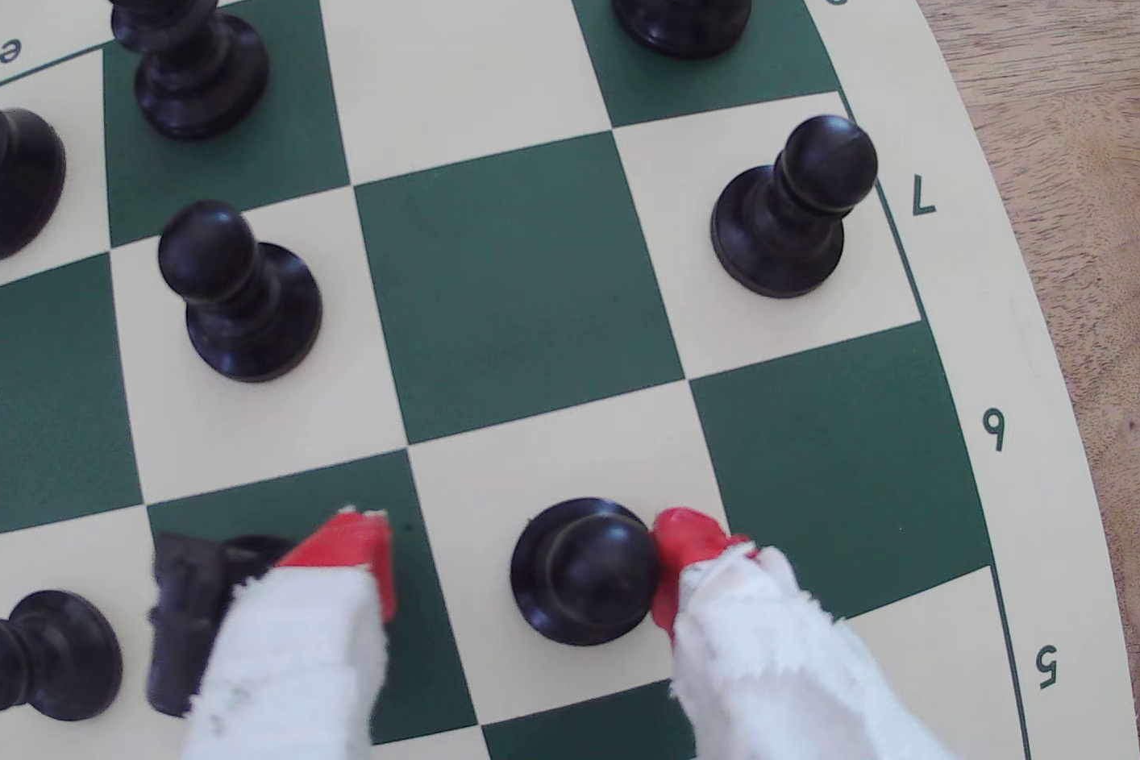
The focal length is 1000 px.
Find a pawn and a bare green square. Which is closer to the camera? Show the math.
Pawn: pixel (588, 567), depth ≈ 10.3 cm
Bare green square: pixel (517, 301), depth ≈ 13.2 cm
Compare the depths: 10.3 < 13.2
Closer: pawn
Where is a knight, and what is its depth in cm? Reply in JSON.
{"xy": [185, 618], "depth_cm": 9.7}
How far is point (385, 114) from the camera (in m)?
0.138
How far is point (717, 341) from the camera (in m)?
0.133
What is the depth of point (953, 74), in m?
0.148
